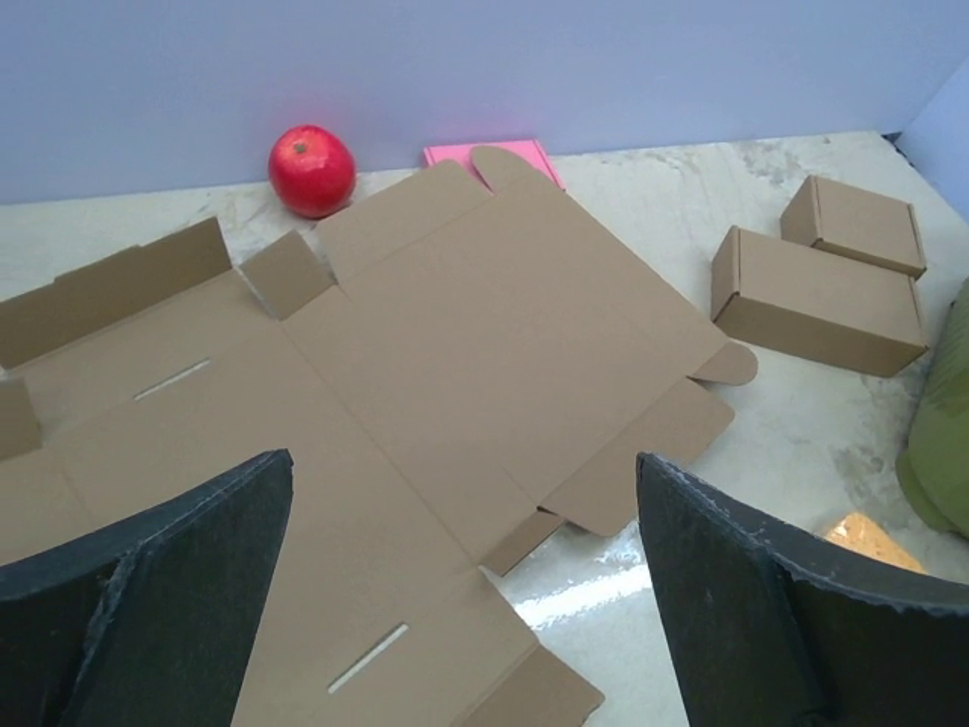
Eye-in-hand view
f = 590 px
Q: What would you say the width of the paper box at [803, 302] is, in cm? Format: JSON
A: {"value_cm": 10.4}
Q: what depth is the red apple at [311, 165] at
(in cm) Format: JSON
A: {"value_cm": 51.3}
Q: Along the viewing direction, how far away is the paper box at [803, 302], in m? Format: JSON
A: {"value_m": 0.527}
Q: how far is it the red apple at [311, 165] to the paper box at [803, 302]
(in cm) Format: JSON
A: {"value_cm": 45.3}
